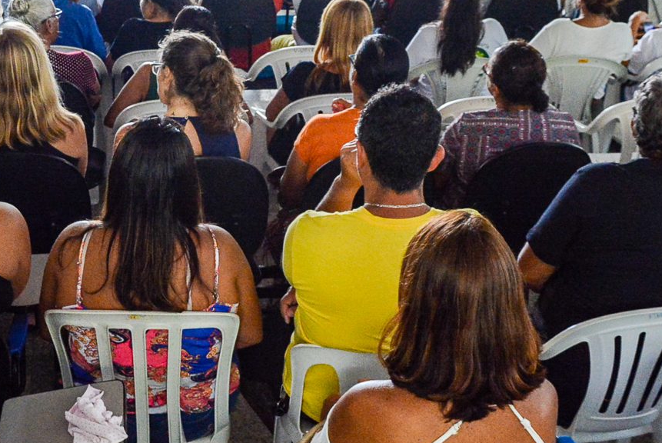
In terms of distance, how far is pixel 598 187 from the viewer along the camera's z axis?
2.88m

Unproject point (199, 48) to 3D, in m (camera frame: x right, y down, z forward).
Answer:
(-0.41, -0.54, 3.58)

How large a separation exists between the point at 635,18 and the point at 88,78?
2843 millimetres

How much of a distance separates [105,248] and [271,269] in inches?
39.2

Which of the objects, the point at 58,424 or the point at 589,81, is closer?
the point at 58,424

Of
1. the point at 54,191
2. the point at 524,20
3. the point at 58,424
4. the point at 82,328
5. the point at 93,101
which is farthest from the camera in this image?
the point at 524,20

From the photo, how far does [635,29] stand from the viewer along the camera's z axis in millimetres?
6040

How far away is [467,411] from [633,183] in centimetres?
111

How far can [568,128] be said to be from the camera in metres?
3.82

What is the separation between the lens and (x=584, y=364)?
9.28 ft

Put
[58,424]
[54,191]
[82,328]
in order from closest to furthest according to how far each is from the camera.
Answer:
[58,424], [82,328], [54,191]

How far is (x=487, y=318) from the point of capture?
1990 millimetres

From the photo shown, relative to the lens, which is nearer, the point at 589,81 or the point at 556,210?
the point at 556,210

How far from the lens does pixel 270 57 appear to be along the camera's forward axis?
5397 mm

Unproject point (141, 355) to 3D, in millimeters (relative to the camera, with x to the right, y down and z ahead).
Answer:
(-417, 294, 2529)

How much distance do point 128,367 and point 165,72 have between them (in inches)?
52.2

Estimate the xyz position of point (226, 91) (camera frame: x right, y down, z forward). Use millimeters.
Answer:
(-334, -415, 3661)

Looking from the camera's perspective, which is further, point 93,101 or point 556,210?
point 93,101

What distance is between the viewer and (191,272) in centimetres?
263

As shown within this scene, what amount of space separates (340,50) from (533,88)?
103cm

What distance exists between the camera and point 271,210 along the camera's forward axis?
203 inches

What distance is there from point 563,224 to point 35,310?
4.69 ft

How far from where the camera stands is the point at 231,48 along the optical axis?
6148mm
